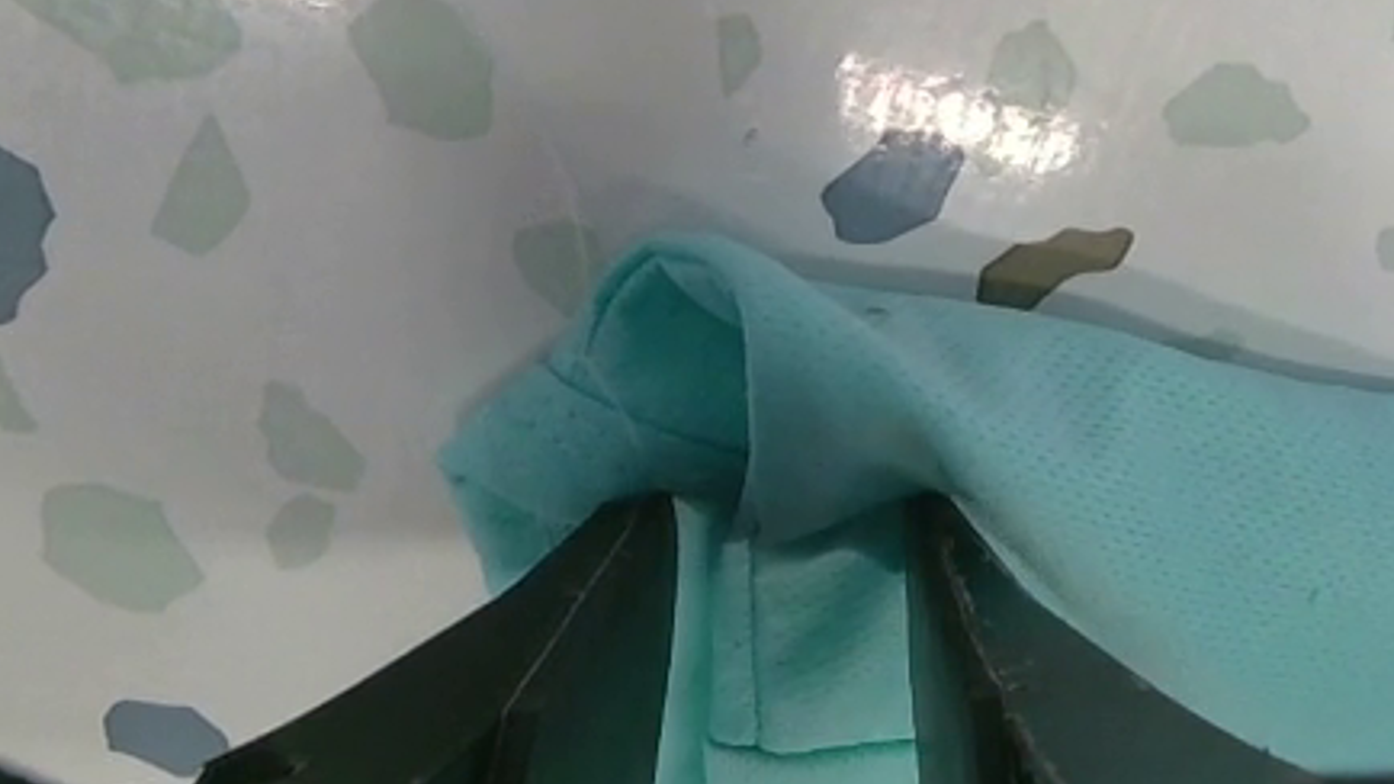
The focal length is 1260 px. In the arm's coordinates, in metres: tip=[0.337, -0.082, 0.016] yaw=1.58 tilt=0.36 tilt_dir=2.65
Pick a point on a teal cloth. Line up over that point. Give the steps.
Teal cloth: pixel (1389, 583)
Going straight down, the gripper lands at: (781, 487)
Offset right in the picture ~ 0.093 m
Offset up in the picture ~ -0.034 m
Picture right, in the arm's axes = (cos(yaw), sin(yaw)) = (cos(1.58), sin(1.58)) = (-0.009, 1.000)
Picture up, in the arm's axes = (-sin(yaw), cos(yaw)) = (-1.000, -0.009)
Move = offset right * picture right + offset up * picture up = 0.093 * (-0.009, 1.000) + (-0.034) * (-1.000, -0.009) = (0.033, 0.093) m
Goal = tip + move = (0.337, -0.082) + (0.033, 0.093) = (0.370, 0.011) m
Length of the move = sqrt(0.033**2 + 0.093**2) = 0.099 m
Lined up before the move (within 0.02 m)? 0.099 >= 0.02, so no
